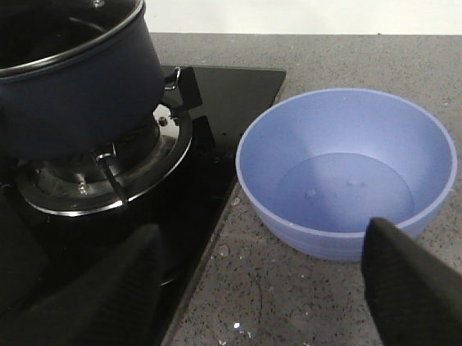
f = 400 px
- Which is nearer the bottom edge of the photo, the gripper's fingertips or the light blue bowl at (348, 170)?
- The gripper's fingertips are nearer the bottom of the photo than the light blue bowl at (348, 170).
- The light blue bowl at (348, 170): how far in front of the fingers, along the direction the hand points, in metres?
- Something like 0.213 m.
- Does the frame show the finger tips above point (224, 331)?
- Yes.
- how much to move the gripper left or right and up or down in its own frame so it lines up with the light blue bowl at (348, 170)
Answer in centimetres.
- The sideways and vertical offset from the gripper's axis to the light blue bowl at (348, 170) is 7.4 cm to the right and 7.3 cm down.
